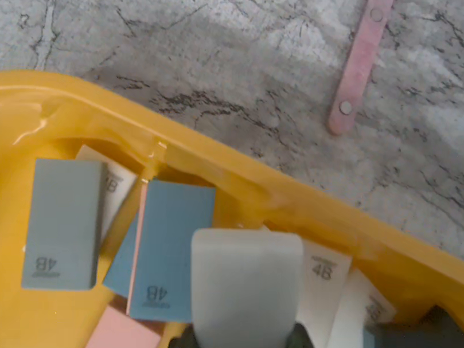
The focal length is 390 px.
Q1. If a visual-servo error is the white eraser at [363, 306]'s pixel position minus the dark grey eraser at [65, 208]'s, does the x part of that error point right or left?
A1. right

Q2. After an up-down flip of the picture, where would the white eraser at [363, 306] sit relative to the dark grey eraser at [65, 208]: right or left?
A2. right

